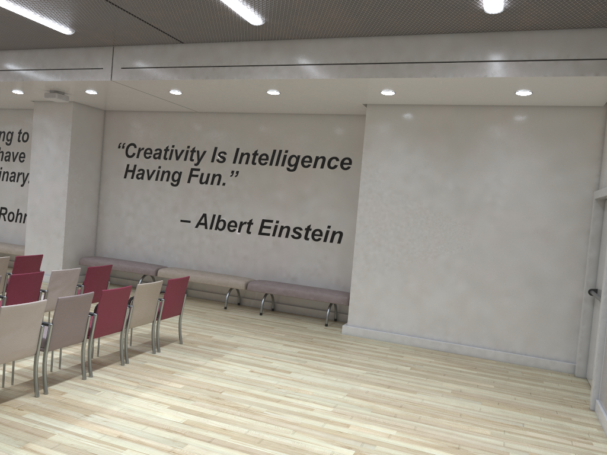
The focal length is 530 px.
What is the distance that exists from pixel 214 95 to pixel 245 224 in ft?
8.14

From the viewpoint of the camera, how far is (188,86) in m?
7.68

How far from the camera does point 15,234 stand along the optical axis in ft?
38.4

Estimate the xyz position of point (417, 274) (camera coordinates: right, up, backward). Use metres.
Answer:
(1.67, -0.68, -7.67)

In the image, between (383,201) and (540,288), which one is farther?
(383,201)

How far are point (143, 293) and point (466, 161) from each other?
4675 mm

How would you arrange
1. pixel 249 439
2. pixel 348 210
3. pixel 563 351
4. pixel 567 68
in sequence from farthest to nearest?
pixel 348 210
pixel 563 351
pixel 567 68
pixel 249 439

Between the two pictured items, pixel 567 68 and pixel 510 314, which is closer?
pixel 567 68

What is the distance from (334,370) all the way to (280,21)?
13.5 ft

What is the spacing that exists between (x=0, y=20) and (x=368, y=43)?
4.85 meters

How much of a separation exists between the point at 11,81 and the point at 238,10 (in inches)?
191

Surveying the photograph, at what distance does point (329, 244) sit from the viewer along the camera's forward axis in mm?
9054

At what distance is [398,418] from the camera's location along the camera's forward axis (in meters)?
4.89

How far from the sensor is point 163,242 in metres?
10.3

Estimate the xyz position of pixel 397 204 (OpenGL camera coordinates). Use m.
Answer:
(1.39, 0.35, -7.77)

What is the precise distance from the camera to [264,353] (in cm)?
662

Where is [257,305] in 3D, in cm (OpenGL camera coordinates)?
(-83, -140, -949)

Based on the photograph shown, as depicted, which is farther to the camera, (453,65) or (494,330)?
(494,330)

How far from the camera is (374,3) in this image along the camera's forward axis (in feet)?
17.5

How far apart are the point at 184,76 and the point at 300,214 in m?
3.14

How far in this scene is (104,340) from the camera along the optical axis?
6618 mm

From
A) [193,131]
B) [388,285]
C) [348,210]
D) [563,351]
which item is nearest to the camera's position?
[563,351]

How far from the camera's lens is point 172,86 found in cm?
777
